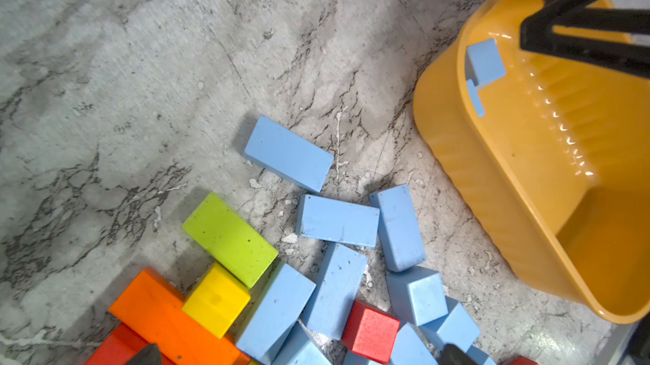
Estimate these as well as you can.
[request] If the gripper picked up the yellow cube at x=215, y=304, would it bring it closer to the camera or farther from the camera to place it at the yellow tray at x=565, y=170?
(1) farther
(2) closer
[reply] 1
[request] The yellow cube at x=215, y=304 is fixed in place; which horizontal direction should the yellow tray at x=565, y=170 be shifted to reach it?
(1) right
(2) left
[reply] 2
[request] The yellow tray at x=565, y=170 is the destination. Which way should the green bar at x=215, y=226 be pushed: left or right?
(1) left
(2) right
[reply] 2
